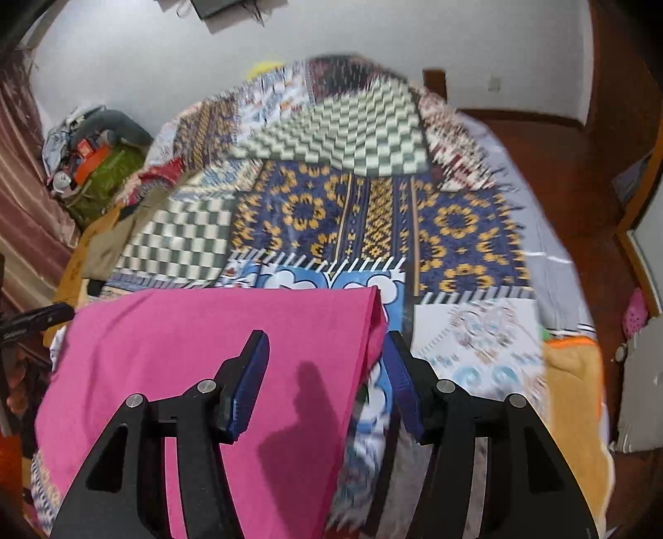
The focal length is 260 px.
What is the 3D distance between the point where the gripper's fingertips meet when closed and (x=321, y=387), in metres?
0.04

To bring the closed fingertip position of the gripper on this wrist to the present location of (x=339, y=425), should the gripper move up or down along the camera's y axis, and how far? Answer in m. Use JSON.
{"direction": "down", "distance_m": 0.052}

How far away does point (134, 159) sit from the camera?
1204 mm

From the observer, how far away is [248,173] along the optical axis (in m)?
0.26

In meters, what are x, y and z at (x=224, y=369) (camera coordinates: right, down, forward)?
(-0.037, 0.035, 0.086)

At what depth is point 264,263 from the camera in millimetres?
232

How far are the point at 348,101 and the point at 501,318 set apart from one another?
0.38 metres

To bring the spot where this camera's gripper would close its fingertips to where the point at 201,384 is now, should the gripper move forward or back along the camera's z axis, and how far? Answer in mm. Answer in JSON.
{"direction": "back", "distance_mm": 54}

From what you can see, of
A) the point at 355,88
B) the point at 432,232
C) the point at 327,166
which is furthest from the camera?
the point at 355,88

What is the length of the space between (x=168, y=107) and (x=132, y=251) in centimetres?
145.1

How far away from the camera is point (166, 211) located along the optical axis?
0.25 metres

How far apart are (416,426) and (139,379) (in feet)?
0.61

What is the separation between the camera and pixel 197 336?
0.565 feet

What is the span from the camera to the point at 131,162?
1.19 metres

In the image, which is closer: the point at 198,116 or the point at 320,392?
the point at 320,392

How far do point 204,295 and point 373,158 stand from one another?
240mm

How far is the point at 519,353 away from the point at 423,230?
0.445ft

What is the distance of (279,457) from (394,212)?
22.9 cm

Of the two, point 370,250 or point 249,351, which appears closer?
point 249,351

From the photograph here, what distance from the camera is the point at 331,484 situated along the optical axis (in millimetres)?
111

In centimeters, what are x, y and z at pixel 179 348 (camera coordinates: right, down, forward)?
(-10.9, 5.5, 16.5)

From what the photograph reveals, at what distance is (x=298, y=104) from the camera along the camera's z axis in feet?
1.35

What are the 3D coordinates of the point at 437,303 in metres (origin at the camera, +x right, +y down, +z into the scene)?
(0.084, 0.021, 0.177)

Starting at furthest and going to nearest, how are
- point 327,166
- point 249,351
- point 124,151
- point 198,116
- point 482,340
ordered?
point 124,151, point 198,116, point 327,166, point 482,340, point 249,351

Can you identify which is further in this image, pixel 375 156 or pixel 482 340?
pixel 375 156

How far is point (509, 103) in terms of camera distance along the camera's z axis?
1006 millimetres

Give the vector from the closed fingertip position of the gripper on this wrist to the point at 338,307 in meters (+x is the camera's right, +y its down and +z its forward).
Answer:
(0.009, -0.014, 0.052)
